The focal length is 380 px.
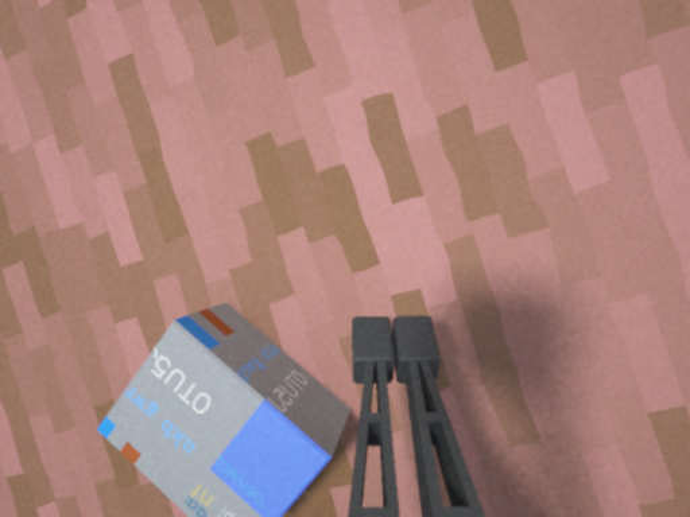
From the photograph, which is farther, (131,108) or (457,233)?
(131,108)

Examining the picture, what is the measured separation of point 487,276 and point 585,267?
0.099 ft

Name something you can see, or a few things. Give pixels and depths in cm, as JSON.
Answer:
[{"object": "box", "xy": [225, 419], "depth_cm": 11.3}]

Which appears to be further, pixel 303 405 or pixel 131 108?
pixel 131 108

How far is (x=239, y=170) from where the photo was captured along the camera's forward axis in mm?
143

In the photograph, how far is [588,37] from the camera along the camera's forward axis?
0.393ft

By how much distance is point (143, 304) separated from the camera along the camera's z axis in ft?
0.504

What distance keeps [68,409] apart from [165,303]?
6.7cm

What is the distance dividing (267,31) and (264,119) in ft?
0.102

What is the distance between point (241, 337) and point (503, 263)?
9.2cm

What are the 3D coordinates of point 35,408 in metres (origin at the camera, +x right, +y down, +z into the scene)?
(-0.134, 0.065, 0.166)

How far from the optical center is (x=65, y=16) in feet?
0.503

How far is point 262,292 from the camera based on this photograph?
0.144 meters

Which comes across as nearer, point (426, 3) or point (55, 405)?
point (426, 3)

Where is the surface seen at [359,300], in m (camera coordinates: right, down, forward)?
(0.005, 0.015, 0.137)

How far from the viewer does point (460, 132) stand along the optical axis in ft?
0.420

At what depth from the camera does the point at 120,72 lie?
0.150 metres

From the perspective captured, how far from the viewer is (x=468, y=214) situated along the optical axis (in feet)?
0.423
